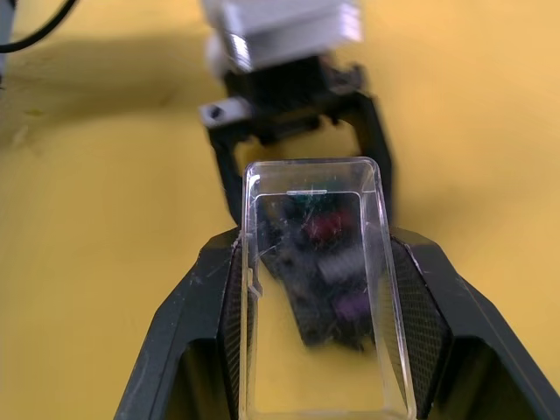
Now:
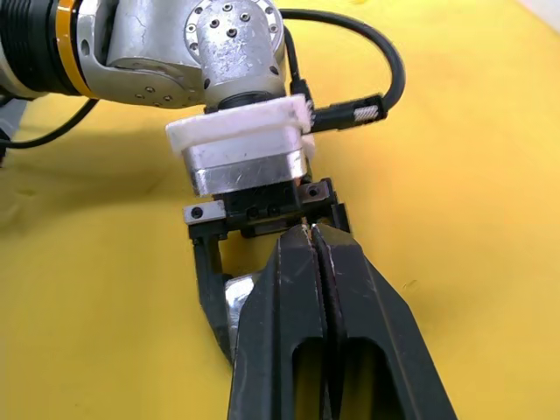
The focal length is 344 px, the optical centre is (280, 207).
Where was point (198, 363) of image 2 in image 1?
hidden
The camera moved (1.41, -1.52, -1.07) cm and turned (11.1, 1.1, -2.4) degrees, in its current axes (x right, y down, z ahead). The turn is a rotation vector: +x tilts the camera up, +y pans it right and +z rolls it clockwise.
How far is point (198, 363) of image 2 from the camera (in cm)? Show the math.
Match in image 1: hidden, so can't triangulate
Estimated depth ≈ 16.6 cm
